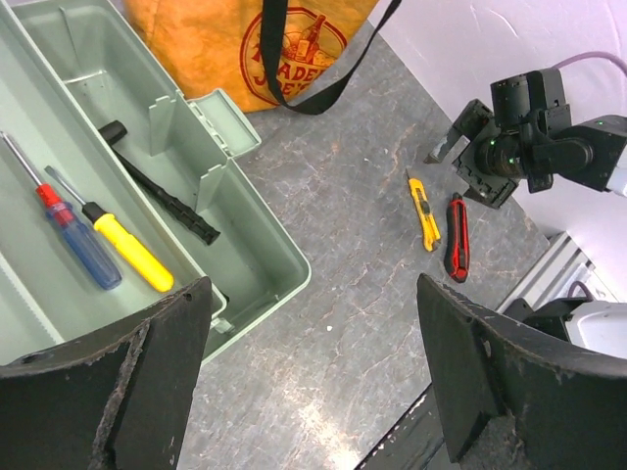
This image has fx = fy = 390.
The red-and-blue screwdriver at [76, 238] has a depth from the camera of 0.311m.
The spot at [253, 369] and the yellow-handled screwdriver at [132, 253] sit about 0.222m from each other.
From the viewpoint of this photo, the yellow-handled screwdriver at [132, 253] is 0.319m away.
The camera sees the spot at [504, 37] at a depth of 0.647m.
